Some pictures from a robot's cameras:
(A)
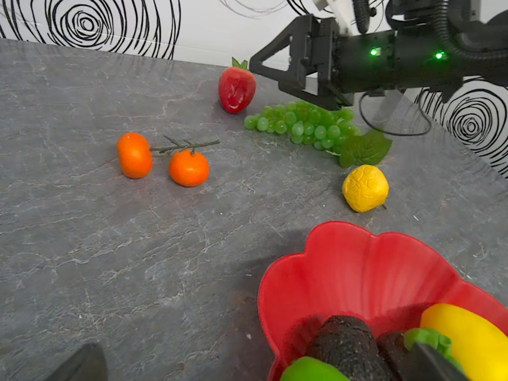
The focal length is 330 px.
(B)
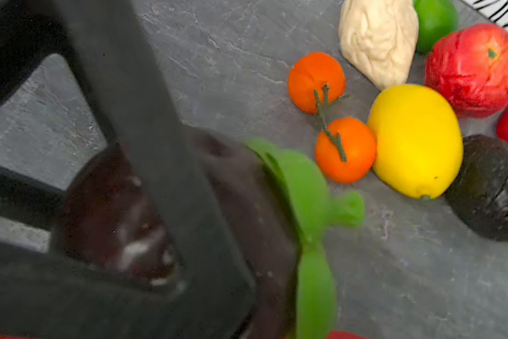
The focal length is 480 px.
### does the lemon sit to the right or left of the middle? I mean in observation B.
Right

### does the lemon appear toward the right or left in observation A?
Right

